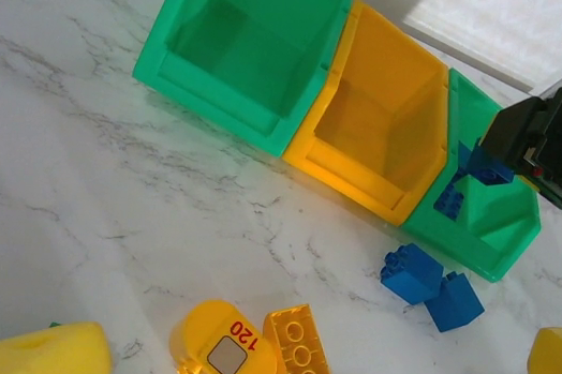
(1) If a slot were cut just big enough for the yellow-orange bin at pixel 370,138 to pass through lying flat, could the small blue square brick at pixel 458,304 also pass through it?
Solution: Yes
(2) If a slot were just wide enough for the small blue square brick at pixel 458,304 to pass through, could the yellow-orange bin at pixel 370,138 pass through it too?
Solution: No
